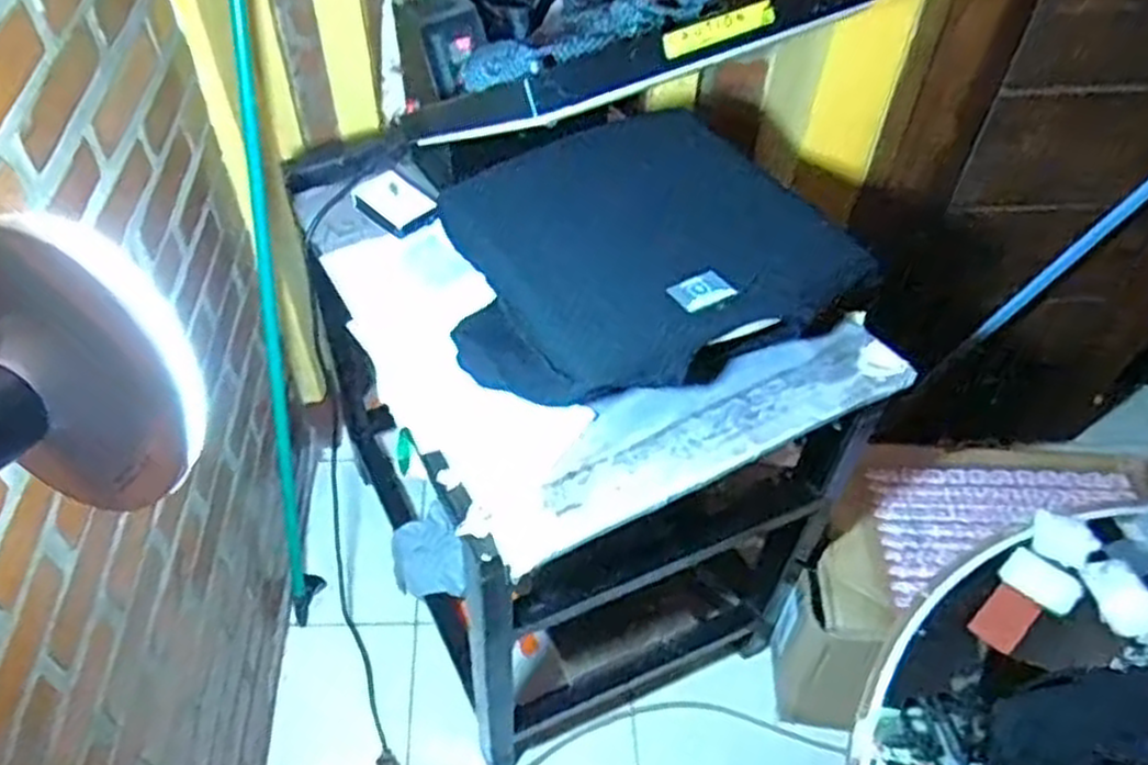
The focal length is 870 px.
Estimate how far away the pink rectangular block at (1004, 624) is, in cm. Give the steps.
Endpoints: (1023, 594), (985, 646)
True span ≈ 7.8 cm
Span in pixels = √((1023 − 985)² + (646 − 594)²) = 64 px
Distance = focal length × true span / span in pixels = 870 × 7.8 / 64 = 106.0 cm
